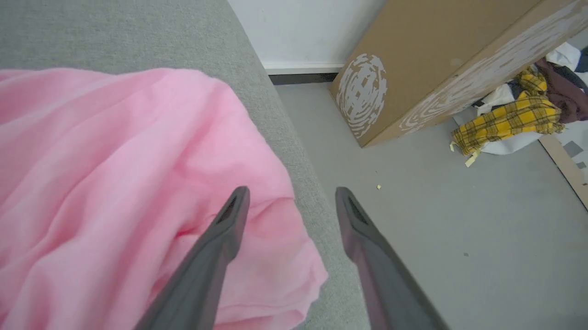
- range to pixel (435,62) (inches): 20
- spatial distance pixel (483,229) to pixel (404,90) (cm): 62
